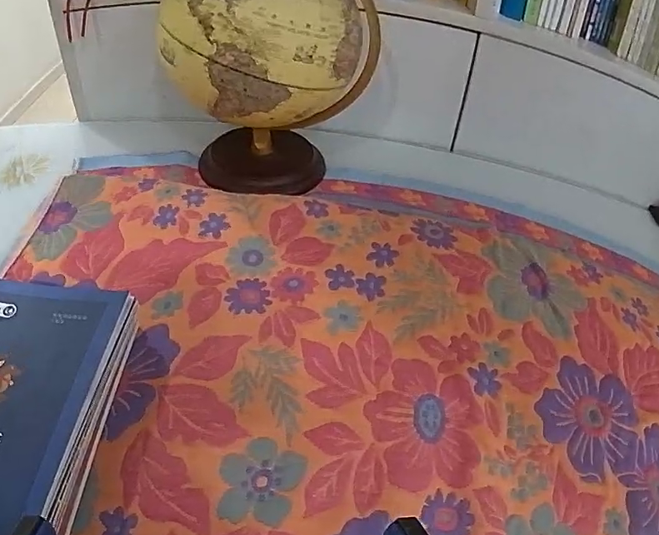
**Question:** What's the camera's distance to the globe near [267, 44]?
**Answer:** about 39.1 cm

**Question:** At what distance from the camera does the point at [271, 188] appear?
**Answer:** about 53.7 cm

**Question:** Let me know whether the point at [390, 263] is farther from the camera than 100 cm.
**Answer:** no

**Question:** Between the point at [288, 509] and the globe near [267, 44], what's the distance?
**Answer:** about 35.2 cm

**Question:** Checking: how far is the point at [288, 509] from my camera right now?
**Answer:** about 30.8 cm

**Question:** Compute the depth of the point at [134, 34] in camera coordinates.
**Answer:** about 56.3 cm

